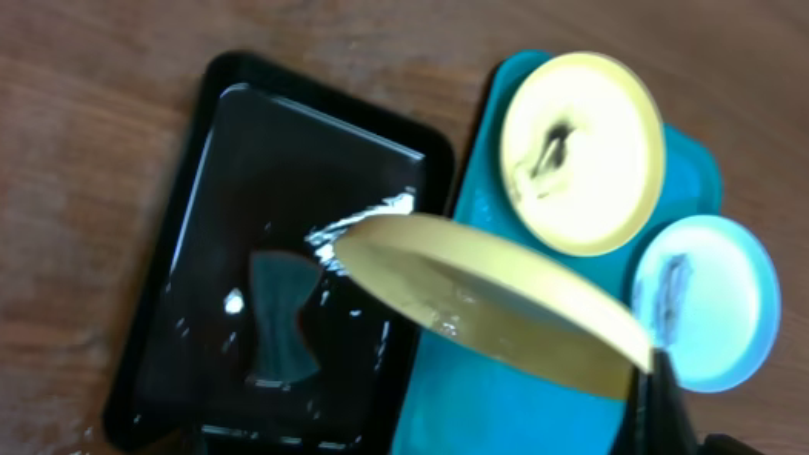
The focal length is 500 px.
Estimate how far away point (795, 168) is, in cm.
64.6
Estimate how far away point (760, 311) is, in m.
0.58
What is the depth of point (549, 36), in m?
0.48
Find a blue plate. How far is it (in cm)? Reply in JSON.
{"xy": [503, 438], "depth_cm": 45.7}
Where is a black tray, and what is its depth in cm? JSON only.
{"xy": [302, 156], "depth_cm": 38.0}
